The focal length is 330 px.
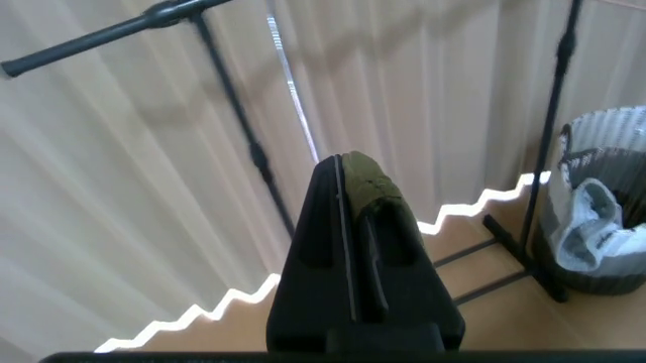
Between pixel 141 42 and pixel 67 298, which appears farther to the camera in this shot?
pixel 67 298

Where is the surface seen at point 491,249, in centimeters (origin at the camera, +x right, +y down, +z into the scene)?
(65.5, 26.0, 123.0)

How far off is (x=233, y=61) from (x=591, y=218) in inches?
35.57

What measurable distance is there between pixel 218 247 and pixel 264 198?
10.88 inches

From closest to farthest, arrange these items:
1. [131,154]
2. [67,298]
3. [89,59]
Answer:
1. [89,59]
2. [131,154]
3. [67,298]

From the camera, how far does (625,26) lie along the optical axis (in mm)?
1047

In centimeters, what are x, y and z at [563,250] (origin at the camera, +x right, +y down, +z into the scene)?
(58.4, 16.6, 76.9)

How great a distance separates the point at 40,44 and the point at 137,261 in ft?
2.287

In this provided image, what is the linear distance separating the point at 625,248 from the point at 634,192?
446 mm

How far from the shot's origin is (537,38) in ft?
3.163

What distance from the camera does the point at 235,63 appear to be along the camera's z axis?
0.821 metres

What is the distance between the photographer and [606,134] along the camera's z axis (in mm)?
1035

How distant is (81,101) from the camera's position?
2.542ft

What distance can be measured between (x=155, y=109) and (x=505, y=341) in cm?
120.2

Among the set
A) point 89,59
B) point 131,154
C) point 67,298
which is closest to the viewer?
point 89,59

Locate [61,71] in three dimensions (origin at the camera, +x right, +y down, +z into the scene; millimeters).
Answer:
(-562, -241, 730)

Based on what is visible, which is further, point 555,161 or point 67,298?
point 67,298

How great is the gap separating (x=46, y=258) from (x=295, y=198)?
0.783 m

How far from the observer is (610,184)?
111.7 centimetres

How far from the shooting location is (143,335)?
1356mm

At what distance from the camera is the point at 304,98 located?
34.49 inches

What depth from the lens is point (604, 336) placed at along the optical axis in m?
0.949

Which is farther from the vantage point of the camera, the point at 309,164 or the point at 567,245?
the point at 309,164
